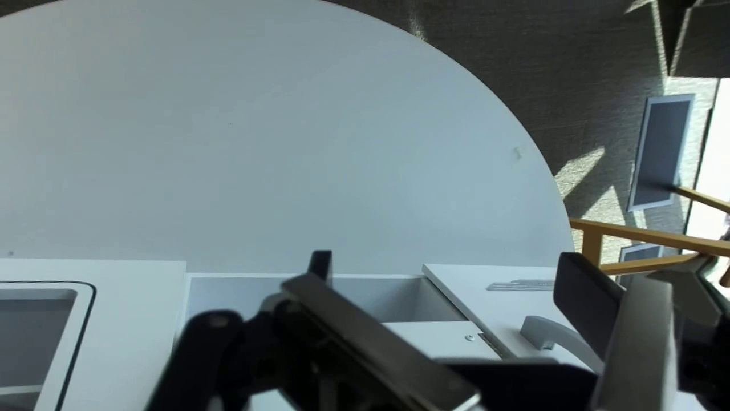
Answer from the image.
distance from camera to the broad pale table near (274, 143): 45 centimetres
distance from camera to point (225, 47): 41 centimetres
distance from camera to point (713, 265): 117 centimetres
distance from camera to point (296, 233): 48 centimetres
